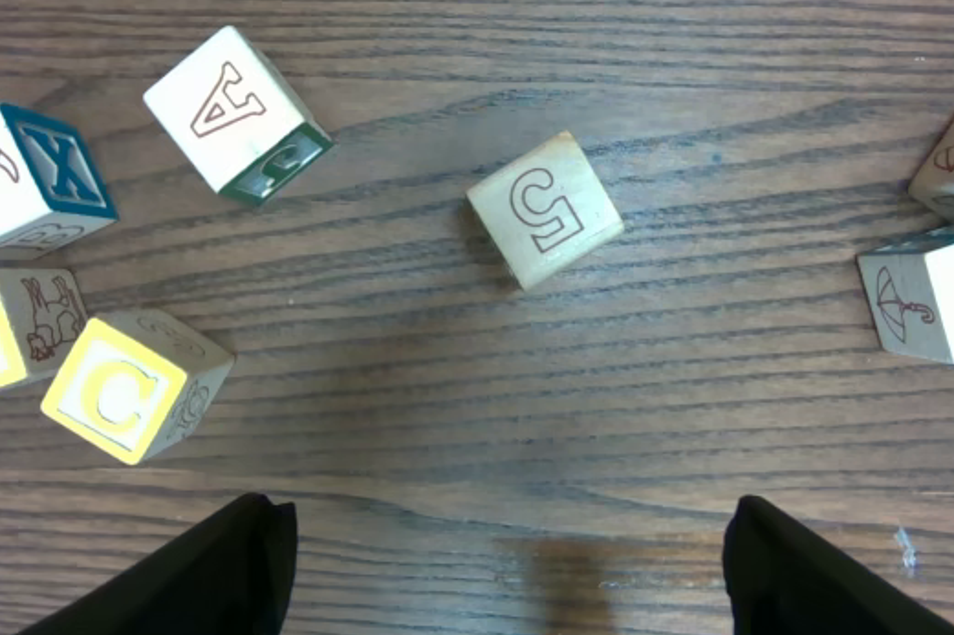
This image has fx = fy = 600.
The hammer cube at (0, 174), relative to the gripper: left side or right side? Left, as far as I can tell.
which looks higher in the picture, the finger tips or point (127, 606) In the picture, the finger tips appear higher than point (127, 606).
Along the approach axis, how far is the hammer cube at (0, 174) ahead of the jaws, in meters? I'd say 0.078 m.
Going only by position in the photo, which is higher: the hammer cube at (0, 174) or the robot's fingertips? In the photo, the hammer cube at (0, 174) appears higher than the robot's fingertips.
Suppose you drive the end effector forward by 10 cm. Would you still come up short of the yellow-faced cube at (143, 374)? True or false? false
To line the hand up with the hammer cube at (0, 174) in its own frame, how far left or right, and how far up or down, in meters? Go 0.122 m left and 0.040 m up.
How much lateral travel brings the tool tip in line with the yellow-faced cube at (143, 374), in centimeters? From here, 8.7 cm left.
